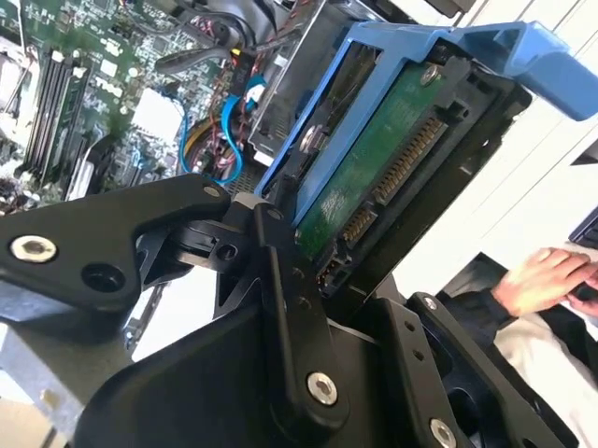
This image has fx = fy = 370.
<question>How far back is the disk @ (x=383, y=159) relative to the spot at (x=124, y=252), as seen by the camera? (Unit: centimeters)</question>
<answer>2.8 cm more distance.</answer>
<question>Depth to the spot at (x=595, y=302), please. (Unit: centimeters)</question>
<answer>Somewhere near 67.8 cm.</answer>
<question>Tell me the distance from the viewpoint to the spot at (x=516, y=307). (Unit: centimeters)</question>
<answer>Estimated at 66.5 cm.</answer>
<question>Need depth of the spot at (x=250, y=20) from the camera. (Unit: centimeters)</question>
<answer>It's 35.3 cm away.</answer>
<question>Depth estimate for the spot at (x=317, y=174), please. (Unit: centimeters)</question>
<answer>The depth is 13.6 cm.</answer>
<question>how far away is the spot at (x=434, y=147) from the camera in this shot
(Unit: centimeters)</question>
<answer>Somewhere near 9.2 cm.</answer>
